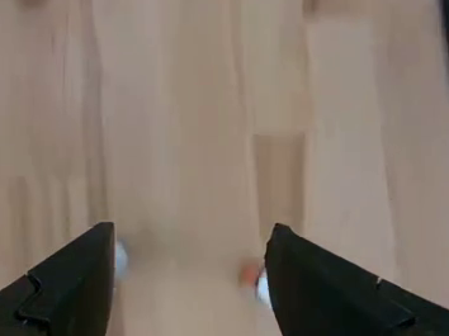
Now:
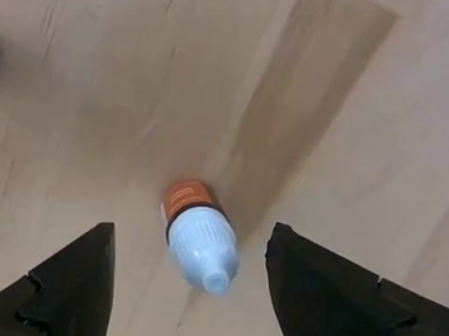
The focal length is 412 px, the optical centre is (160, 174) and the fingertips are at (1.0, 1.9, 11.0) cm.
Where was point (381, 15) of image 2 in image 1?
[296, 137]
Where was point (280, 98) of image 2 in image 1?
[273, 202]
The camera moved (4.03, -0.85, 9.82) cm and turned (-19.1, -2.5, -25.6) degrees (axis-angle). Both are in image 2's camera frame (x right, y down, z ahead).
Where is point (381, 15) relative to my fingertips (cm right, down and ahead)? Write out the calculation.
Match in image 1: (296, 137)
Lens distortion: small
Without the rotation = (296, 137) rotated by (19.1, 2.5, 25.6) degrees = (360, 67)
Parallax in y = 67 - 15 = 52 px
Pixels from centre = 67 - 174 = -107 px
Depth = (focal length * move down - pixels from centre * move ahead) / parallax = (412 * (-0.85) - (-107) * 9.82) / 52 = (-350.2 - (-1050.74)) / 52 = 700.54 / 52 = 13.5 cm
Right of the camera = (x - centre x) * depth / focal length = (381 - 160) * 13.5 / 412 = 7.2 cm
Down from the camera = (y - centre y) * depth / focal length = (15 - 174) * 13.5 / 412 = -5.2 cm
Offset = (right, down, depth) - fingertips = (7.2, -5.2, 13.5) - (1.0, 1.9, 11.0) = (6.2, -7.1, 2.5) cm
Between the fingers? no
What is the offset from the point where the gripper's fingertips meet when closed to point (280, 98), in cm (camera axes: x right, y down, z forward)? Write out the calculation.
Match in image 1: (273, 202)
Lens distortion: small
Without the rotation = (273, 202) rotated by (19.1, 2.5, 25.6) degrees = (301, 119)
Parallax in x = 301 - 280 = 21 px
Pixels from centre = 301 - 160 = 141 px
Depth = (focal length * move right - pixels from centre * move ahead) / parallax = (412 * 4.03 - 141 * 9.82) / 21 = (1660.36 - 1384.62) / 21 = 275.74 / 21 = 13.1 cm
Right of the camera = (x - centre x) * depth / focal length = (280 - 160) * 13.1 / 412 = 3.8 cm
Down from the camera = (y - centre y) * depth / focal length = (98 - 174) * 13.1 / 412 = -2.4 cm
Offset = (right, down, depth) - fingertips = (3.8, -2.4, 13.1) - (1.0, 1.9, 11.0) = (2.8, -4.3, 2.1) cm
Between the fingers? no
